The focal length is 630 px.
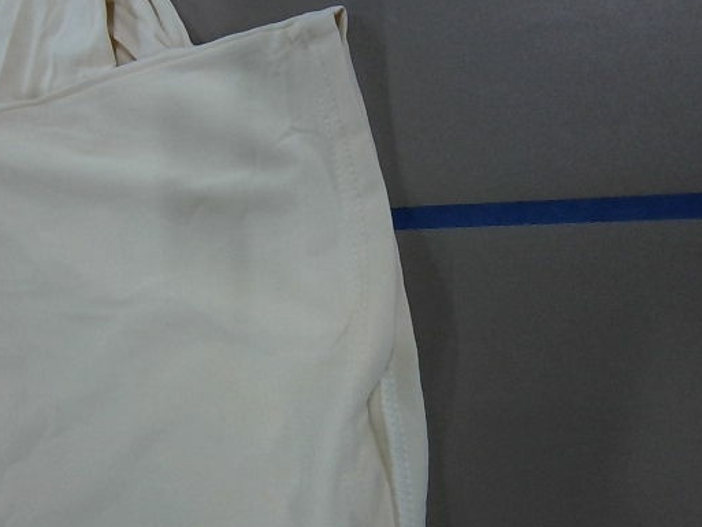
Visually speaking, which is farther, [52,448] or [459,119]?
[52,448]

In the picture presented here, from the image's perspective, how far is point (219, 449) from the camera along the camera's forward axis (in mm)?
294

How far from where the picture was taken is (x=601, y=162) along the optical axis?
0.260 m

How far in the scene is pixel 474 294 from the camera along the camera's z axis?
272 millimetres

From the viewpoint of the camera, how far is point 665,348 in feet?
0.839

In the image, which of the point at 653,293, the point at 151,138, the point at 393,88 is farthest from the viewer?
the point at 151,138

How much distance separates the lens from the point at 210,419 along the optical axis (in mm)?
294

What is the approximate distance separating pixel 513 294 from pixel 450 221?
0.041 meters

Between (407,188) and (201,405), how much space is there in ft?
0.451

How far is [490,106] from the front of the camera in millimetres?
269

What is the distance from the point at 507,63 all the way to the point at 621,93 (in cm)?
4.8

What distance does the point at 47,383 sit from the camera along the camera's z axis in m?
0.316

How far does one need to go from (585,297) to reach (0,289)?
0.923 ft

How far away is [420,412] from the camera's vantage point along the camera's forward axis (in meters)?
0.273

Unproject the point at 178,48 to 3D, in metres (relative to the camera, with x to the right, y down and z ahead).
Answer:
(-0.084, -0.104, 0.301)

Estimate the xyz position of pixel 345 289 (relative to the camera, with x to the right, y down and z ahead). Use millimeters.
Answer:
(-2, 11, 276)

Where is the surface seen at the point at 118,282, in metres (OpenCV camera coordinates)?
(-0.113, 0.009, 0.305)

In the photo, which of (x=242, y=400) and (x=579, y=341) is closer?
(x=579, y=341)

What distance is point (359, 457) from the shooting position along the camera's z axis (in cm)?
27.6

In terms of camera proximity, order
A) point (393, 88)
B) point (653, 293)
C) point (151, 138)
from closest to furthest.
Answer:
point (653, 293)
point (393, 88)
point (151, 138)

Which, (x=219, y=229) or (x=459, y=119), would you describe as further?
(x=219, y=229)

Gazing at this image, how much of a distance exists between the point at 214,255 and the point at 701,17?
0.229 meters

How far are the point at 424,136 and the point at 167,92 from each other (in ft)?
0.407
